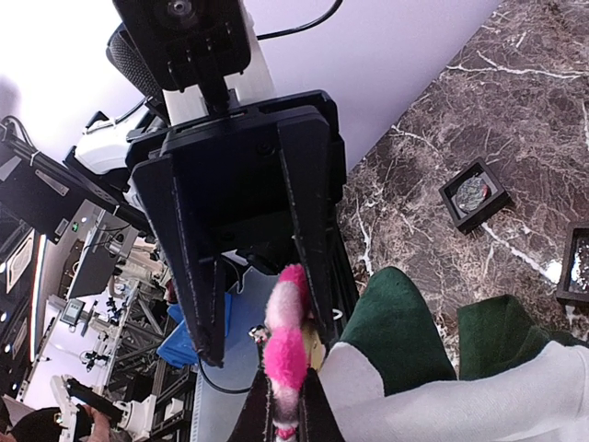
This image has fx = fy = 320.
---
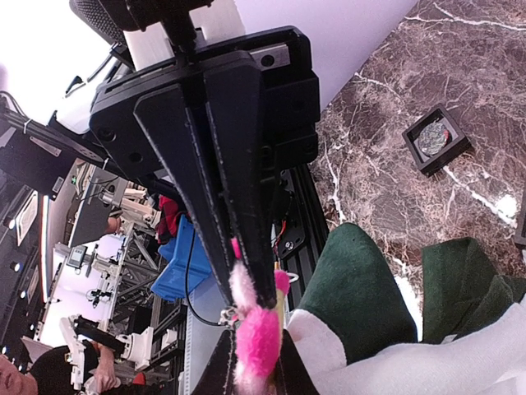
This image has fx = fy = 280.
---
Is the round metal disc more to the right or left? right
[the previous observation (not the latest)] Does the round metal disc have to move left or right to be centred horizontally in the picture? left
